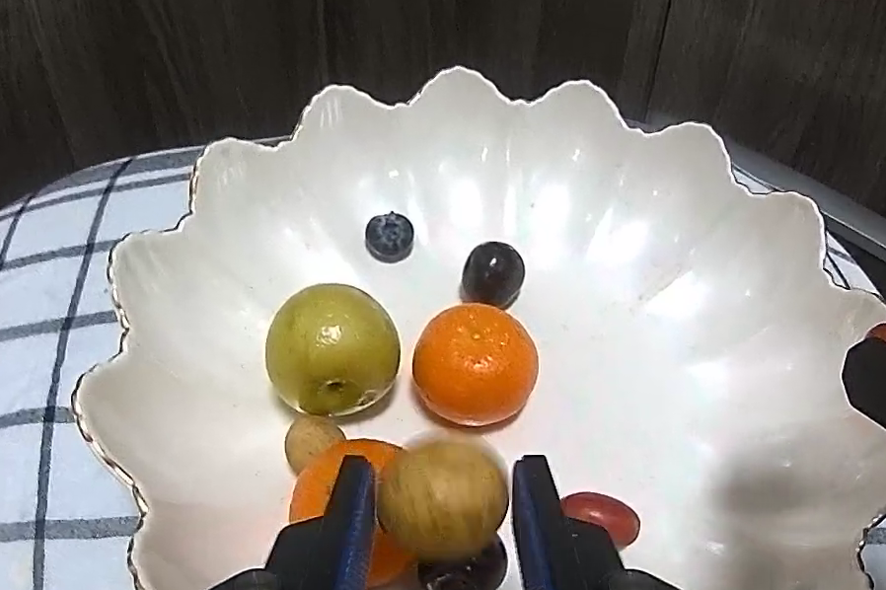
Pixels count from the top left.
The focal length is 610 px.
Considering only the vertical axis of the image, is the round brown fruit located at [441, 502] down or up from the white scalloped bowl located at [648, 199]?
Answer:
down
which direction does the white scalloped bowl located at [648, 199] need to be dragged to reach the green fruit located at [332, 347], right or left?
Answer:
left
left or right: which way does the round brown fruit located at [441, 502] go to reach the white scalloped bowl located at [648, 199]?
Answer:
right
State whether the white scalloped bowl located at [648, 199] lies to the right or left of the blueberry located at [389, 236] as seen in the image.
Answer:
right
